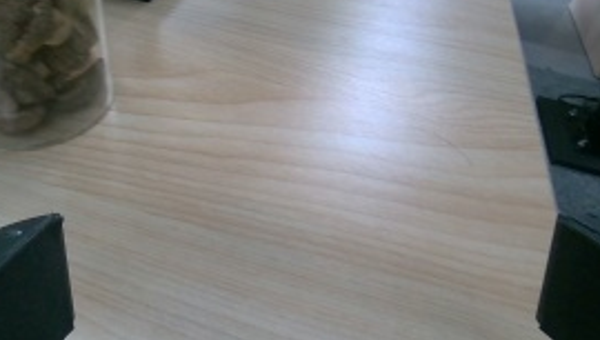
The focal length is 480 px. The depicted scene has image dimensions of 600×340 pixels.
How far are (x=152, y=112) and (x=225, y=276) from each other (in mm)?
80

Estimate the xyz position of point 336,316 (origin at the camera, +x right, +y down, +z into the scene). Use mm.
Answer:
(10, 42, 137)

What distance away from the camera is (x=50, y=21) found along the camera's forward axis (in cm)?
14.3

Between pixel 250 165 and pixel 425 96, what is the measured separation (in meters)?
0.094

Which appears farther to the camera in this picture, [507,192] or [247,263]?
[507,192]

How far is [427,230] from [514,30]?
17.4 cm

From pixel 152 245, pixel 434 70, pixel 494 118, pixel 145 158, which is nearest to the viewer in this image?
pixel 152 245

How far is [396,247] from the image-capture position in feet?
0.521

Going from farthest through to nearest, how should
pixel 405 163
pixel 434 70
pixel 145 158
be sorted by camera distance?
pixel 434 70, pixel 405 163, pixel 145 158

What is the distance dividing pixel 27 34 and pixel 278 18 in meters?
0.139

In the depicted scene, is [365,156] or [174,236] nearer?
[174,236]

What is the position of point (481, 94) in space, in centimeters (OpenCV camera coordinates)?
(8.3, -3.5, 23.3)

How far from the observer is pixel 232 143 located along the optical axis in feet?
0.594

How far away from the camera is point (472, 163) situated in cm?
19.5

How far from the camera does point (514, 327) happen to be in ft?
0.474

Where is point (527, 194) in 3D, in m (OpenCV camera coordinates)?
(0.085, 0.009, 0.187)

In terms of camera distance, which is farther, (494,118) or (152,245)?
(494,118)

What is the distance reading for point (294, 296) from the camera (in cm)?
14.0

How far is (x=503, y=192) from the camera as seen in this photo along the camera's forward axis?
18.6cm

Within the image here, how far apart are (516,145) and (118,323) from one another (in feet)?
0.555

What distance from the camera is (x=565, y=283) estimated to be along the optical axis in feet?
0.285

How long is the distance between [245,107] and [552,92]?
1.690 metres

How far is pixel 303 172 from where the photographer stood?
176 mm
